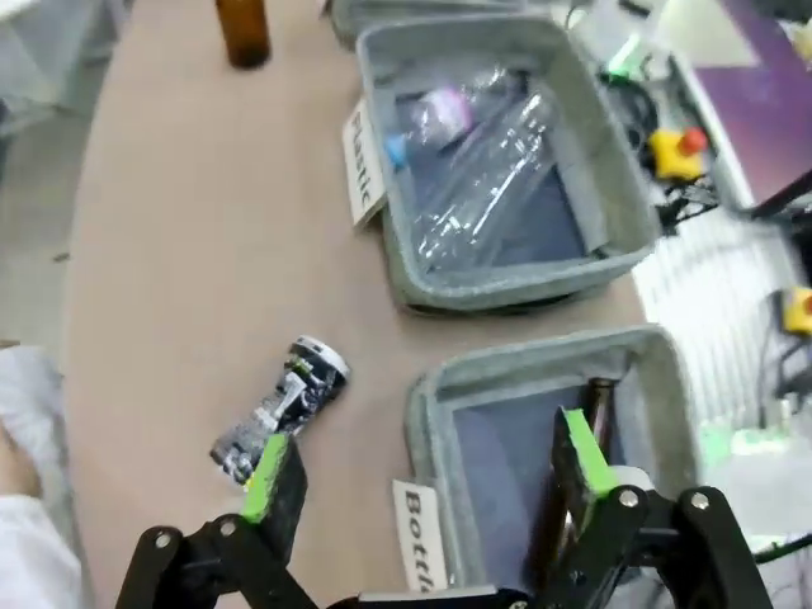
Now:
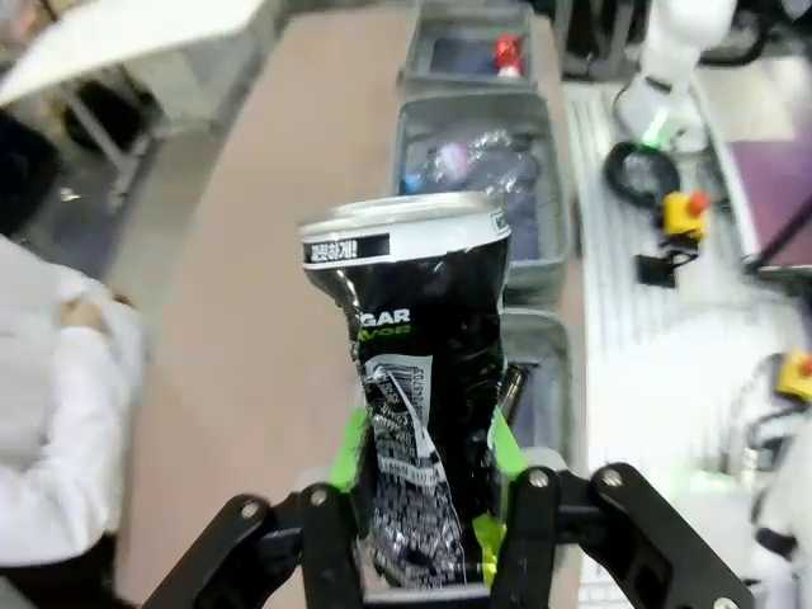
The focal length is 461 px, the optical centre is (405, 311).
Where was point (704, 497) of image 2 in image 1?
[758, 463]
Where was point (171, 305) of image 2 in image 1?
[72, 401]
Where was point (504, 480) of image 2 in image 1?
on the gripper
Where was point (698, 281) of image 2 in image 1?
[696, 224]
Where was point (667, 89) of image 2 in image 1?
[645, 13]
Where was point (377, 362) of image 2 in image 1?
moved
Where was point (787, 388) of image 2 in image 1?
[797, 327]
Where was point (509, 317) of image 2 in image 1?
[601, 340]
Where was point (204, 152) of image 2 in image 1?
[57, 145]
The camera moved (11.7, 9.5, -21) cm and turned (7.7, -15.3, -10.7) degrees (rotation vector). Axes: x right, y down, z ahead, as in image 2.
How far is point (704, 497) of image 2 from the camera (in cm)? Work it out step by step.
In image 1: (758, 463)
Lens distortion: too large to triangulate
Depth by eye ≈ 50.7 cm
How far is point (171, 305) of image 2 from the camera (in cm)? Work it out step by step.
In image 1: (72, 401)
Lens distortion: too large to triangulate
Depth by eye ≈ 62.3 cm
